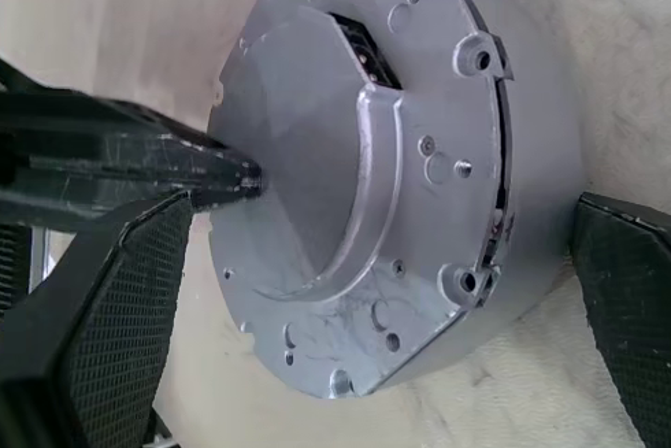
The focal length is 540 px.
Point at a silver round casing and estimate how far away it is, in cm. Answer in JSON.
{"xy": [404, 118], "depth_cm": 9.6}
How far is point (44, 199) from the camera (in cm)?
12.9
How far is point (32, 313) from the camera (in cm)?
6.1
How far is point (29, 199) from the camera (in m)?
0.131
